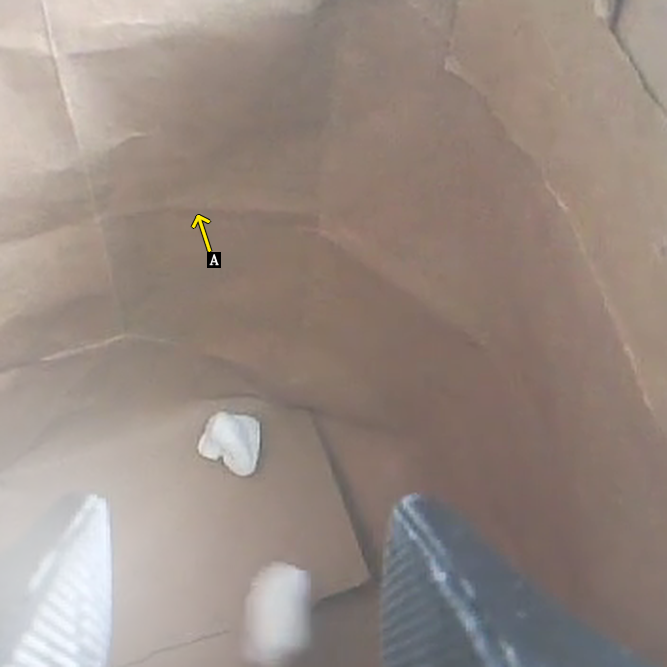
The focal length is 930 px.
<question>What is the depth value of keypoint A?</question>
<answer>Approximately 0.286 m.</answer>
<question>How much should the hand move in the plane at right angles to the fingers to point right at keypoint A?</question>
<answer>Left: 0.010 m, then up: 0.012 m.</answer>
